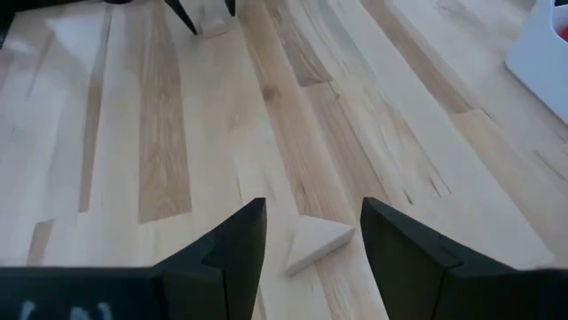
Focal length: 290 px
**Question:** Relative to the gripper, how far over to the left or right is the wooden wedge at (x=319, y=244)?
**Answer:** right 1.1 centimeters

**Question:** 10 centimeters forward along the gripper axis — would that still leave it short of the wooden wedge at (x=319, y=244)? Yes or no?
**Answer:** no

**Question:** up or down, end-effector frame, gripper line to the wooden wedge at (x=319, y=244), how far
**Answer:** down 6.9 centimeters

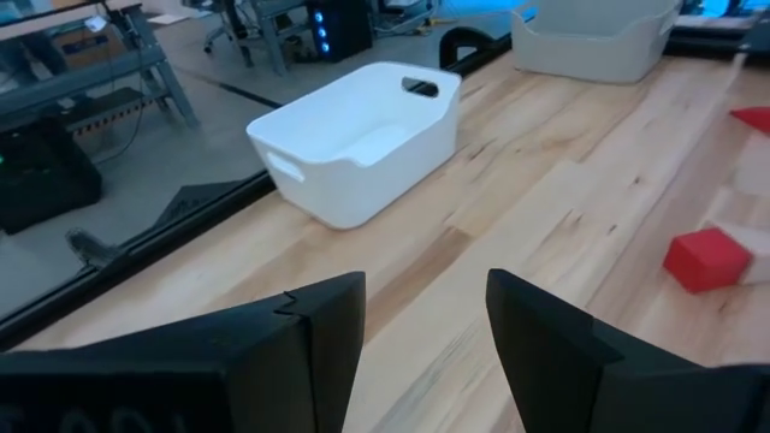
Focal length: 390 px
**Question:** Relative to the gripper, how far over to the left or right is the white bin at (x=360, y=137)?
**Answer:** left 4.8 centimeters

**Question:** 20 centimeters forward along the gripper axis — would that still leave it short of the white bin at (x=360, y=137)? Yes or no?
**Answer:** yes

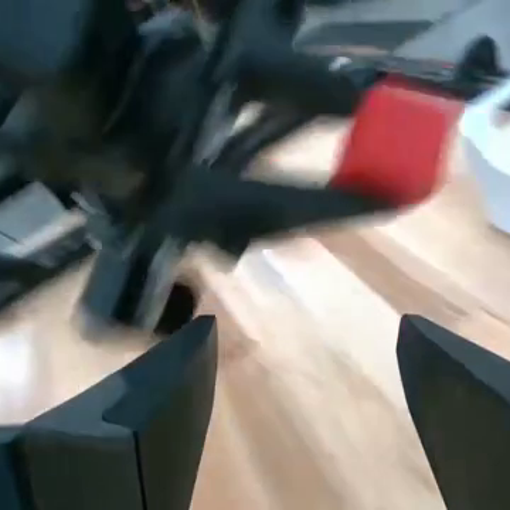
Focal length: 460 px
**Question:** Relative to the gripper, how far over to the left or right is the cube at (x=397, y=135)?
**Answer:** right 3.3 centimeters

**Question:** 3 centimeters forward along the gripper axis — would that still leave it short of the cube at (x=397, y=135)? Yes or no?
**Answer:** yes

